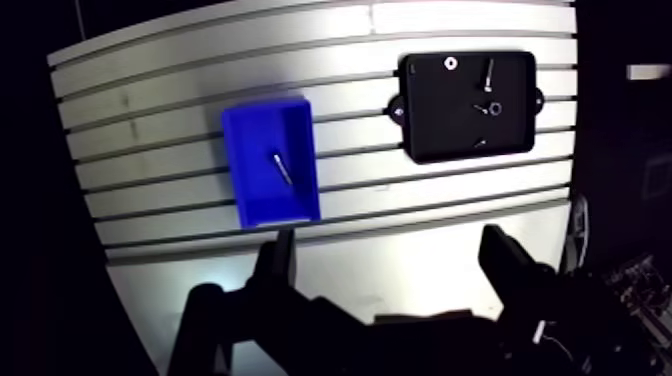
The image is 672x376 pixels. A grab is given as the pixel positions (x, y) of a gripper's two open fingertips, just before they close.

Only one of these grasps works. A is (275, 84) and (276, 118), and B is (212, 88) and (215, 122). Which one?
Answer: A

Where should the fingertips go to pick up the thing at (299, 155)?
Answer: [[221, 168], [255, 165]]

